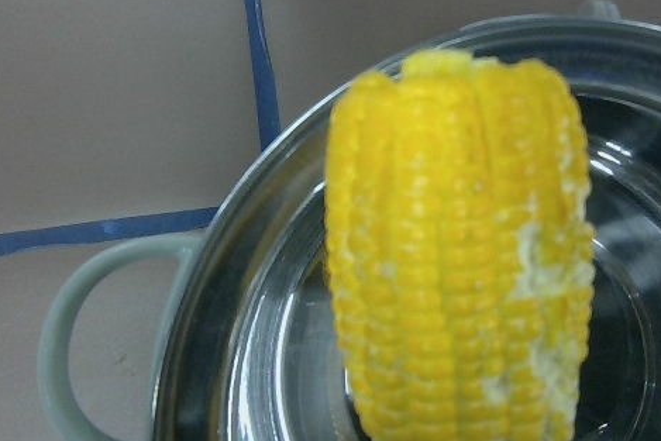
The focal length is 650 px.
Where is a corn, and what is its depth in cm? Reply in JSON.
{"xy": [458, 231], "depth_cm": 12.2}
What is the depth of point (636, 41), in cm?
19.6
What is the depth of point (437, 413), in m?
0.128
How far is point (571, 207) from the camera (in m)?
0.128
